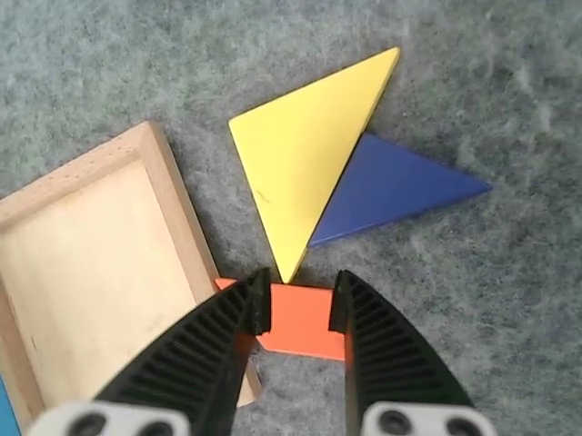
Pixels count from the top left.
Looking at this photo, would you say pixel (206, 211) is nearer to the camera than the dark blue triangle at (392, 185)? No
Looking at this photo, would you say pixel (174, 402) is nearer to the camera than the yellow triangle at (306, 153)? Yes
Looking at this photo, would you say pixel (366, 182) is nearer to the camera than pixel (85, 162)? Yes
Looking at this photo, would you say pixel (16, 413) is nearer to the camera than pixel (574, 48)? No
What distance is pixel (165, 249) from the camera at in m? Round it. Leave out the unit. 0.18
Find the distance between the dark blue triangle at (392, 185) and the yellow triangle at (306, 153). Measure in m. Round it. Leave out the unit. 0.03
